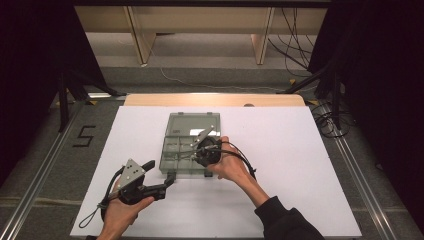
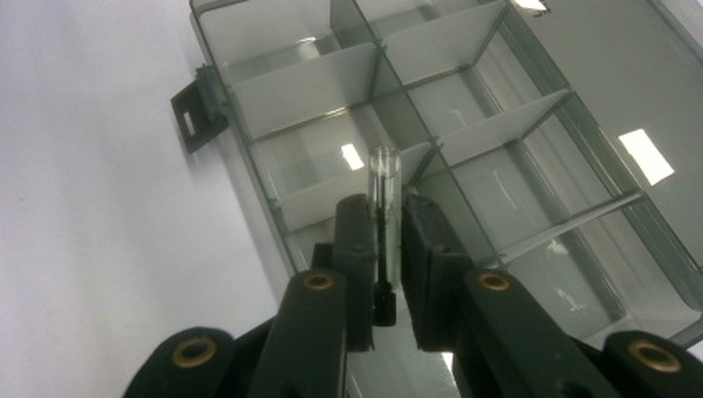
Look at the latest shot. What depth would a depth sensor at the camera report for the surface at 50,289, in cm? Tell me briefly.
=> Somewhere near 14.7 cm.
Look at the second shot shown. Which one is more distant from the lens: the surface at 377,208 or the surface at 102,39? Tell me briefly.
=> The more distant is the surface at 102,39.
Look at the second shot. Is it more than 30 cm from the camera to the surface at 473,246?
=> no
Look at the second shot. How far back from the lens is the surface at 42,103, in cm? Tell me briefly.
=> Roughly 17.1 cm.
